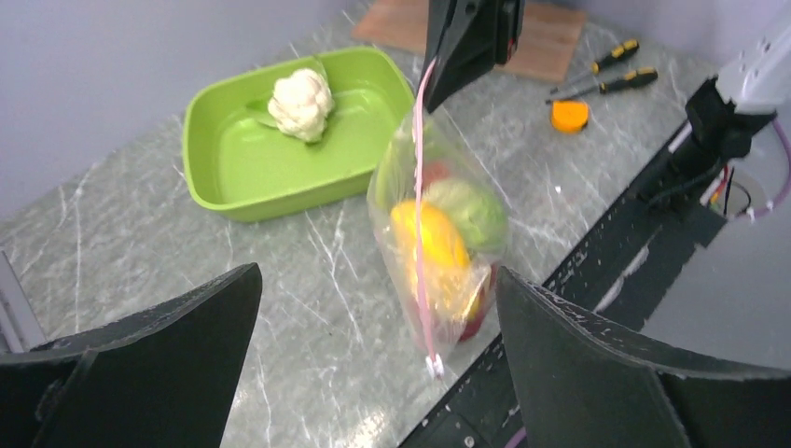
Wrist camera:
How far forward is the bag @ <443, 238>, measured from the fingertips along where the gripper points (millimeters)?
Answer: 143 mm
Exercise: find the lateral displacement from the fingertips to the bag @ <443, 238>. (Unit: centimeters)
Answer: right 4.9 cm
